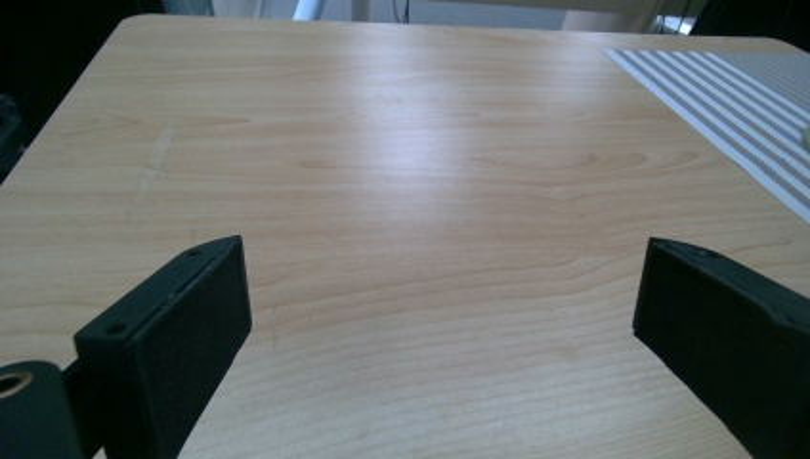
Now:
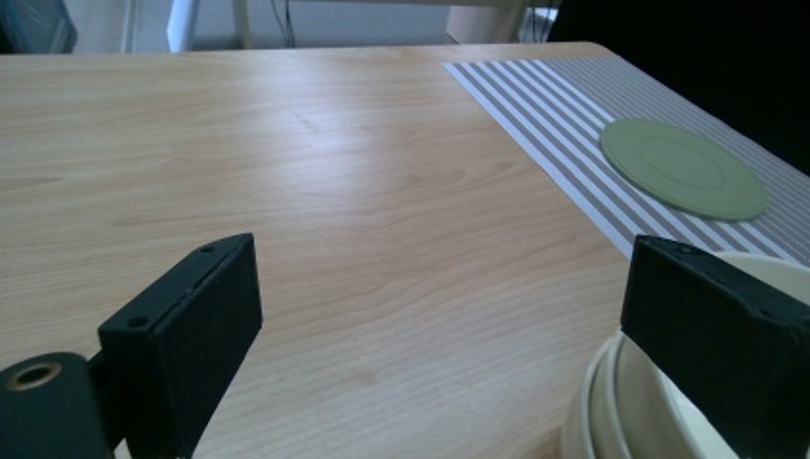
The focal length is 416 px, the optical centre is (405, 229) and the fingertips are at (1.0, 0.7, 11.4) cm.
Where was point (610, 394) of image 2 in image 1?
out of view
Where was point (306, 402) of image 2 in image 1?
[505, 366]
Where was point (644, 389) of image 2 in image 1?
out of view
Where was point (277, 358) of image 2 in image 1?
[469, 316]
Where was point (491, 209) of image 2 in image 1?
[683, 198]
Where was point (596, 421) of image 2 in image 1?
out of view
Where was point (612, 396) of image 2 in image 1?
out of view
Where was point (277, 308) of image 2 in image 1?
[464, 266]
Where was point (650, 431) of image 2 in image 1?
out of view
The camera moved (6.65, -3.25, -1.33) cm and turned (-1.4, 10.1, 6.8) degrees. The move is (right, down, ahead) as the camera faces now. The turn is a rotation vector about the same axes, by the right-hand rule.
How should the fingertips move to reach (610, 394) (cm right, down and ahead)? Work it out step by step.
Same point in image 1: out of view, so can't triangulate
Depth ≈ 14.7 cm
Right of the camera = (x - centre x) · depth / focal length = (610 - 405) · 14.7 / 416 = 7.2 cm
Down from the camera = (y - centre y) · depth / focal length = (394 - 229) · 14.7 / 416 = 5.8 cm
Offset = (right, down, depth) - fingertips = (7.2, 5.8, 14.7) - (1.0, 0.7, 11.4) = (6.2, 5.1, 3.3) cm
Between the fingers? no
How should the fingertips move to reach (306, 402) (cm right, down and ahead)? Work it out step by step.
Same point in image 1: (505, 366)
Lens distortion: small
Corrected for the turn = (505, 366) rotated by (1.4, -10.1, -6.8) degrees = (444, 343)
Shift in x = 444 - 306 = 138 px
Pixels from centre = 444 - 405 = 39 px
Depth = (focal length · move right - pixels from centre · move ahead) / shift = (416 · 6.65 - 39 · (-1.33)) / 138 = (2766.4 - (-51.87)) / 138 = 2818.27 / 138 = 20.4 cm
Right of the camera = (x - centre x) · depth / focal length = (306 - 405) · 20.4 / 416 = -4.9 cm
Down from the camera = (y - centre y) · depth / focal length = (402 - 229) · 20.4 / 416 = 8.5 cm
Offset = (right, down, depth) - fingertips = (-4.9, 8.5, 20.4) - (1.0, 0.7, 11.4) = (-5.9, 7.8, 9.0) cm
Between the fingers? no
